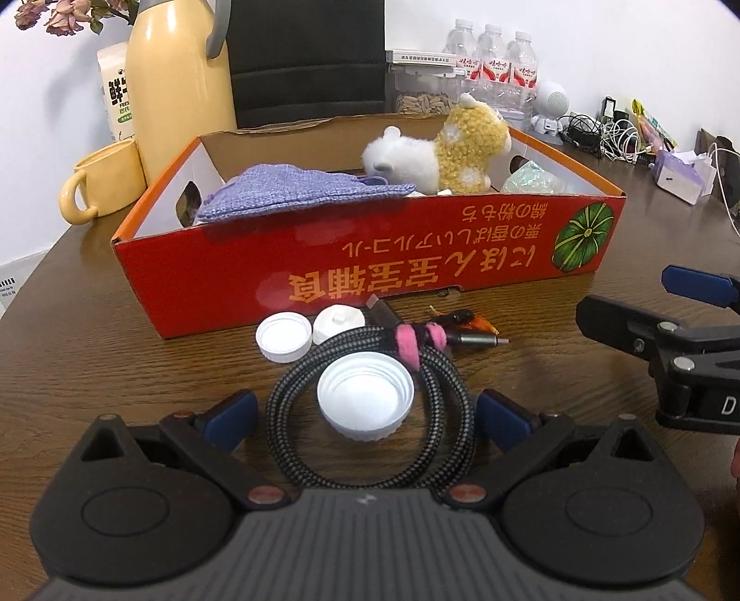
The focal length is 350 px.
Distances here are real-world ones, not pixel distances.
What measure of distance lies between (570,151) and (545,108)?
0.102 metres

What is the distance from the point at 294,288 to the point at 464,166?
0.635 ft

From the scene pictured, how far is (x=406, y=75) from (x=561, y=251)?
392 mm

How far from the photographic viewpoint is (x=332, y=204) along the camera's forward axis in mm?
151

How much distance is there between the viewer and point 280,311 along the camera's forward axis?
0.190 metres

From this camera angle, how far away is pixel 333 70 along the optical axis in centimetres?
42.7

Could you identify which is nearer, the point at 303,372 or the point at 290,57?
the point at 303,372

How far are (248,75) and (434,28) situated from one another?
35.3 centimetres

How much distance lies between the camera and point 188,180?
0.812 ft

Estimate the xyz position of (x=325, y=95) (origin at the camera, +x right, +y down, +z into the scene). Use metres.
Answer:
(-0.065, -0.326, 0.451)

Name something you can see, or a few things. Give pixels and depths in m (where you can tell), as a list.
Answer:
- cloth (305, 191)
- red box (370, 272): 0.186 m
- coiled cable (435, 408)

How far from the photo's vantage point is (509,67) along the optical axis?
496 mm

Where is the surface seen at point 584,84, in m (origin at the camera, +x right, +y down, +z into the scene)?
(0.499, -0.518, 0.552)

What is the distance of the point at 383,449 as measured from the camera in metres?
0.141

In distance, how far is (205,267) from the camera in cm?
15.7

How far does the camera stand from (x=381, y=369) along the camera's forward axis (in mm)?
149

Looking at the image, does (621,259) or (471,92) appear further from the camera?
(471,92)

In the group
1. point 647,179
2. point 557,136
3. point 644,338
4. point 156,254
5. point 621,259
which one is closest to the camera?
point 644,338
